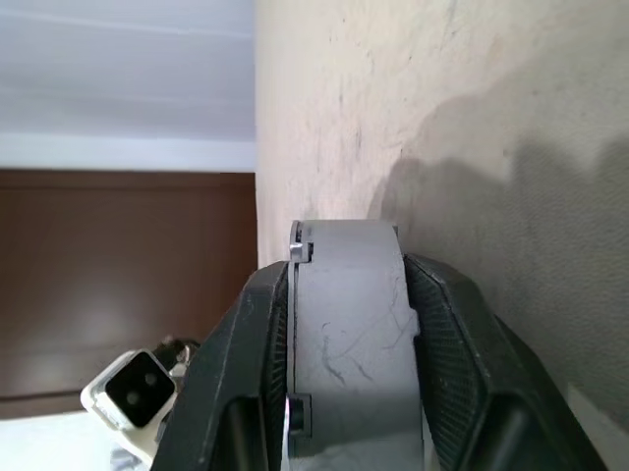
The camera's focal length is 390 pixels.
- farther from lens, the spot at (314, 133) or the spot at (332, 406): the spot at (314, 133)
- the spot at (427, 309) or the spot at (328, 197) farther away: the spot at (328, 197)
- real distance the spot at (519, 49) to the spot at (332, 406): 7.9 centimetres
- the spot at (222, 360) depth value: 6.4 centimetres
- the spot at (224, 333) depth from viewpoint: 7.0 centimetres
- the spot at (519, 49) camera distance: 7.6 centimetres
